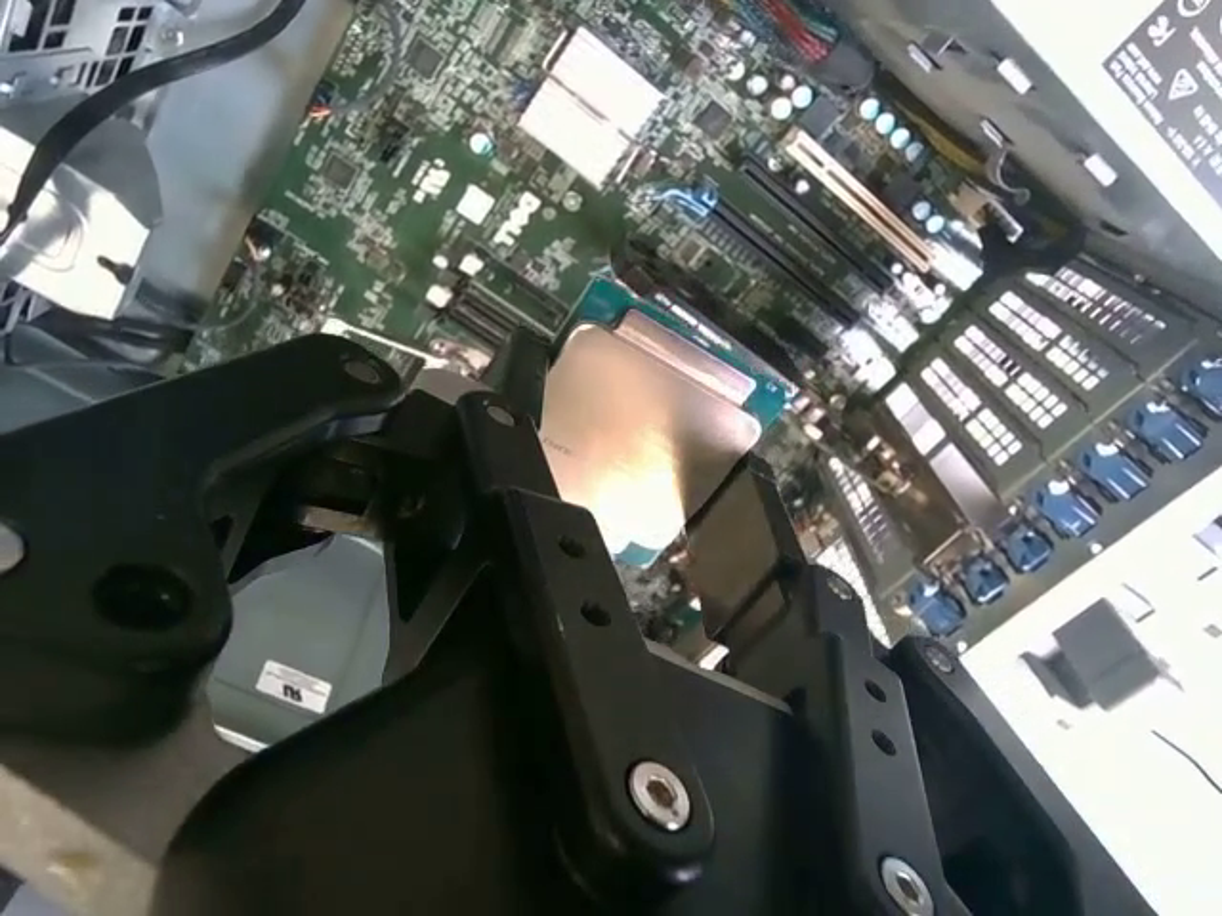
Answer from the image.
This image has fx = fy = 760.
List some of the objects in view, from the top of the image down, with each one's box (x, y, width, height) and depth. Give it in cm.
black cable: [0, 0, 306, 246], 23.7 cm
green motherboard: [191, 0, 716, 364], 32.1 cm
black cable: [309, 0, 100, 120], 28.5 cm
black plastic part: [0, 338, 399, 399], 6.3 cm
blue plastic clip: [1128, 401, 77, 61], 25.1 cm
blue plastic clip: [1079, 443, 70, 57], 26.2 cm
blue plastic clip: [1033, 479, 67, 59], 26.9 cm
blue plastic clip: [1001, 523, 53, 51], 28.1 cm
blue plastic clip: [907, 576, 59, 61], 29.7 cm

